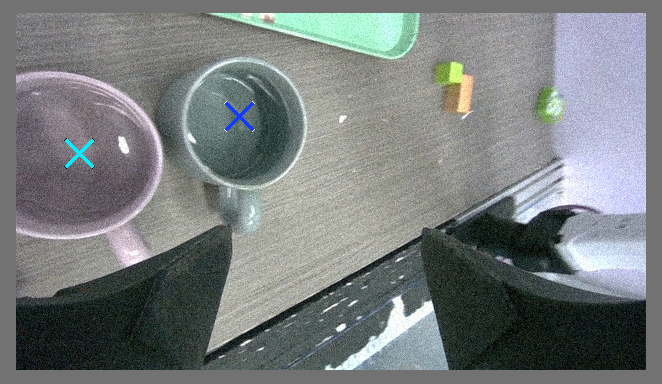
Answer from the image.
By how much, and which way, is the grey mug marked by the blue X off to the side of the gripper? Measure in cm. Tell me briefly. About 8.3 cm left.
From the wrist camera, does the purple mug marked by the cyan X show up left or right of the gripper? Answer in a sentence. For the purple mug marked by the cyan X, it's left.
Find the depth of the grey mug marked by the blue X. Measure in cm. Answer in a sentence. It's about 30.0 cm away.
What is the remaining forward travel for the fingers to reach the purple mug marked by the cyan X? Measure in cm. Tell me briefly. Approx. 9.5 cm.
